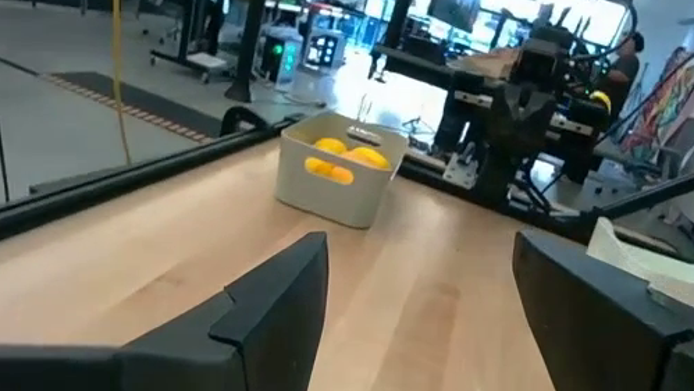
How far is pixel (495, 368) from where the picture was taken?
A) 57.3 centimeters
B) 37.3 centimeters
B
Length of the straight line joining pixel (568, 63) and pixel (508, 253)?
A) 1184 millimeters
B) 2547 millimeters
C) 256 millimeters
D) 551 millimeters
C
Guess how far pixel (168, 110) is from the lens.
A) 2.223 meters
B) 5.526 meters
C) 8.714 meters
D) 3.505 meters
D
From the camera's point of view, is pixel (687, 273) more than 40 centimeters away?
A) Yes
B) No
A
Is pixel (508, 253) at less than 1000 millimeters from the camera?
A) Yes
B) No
A
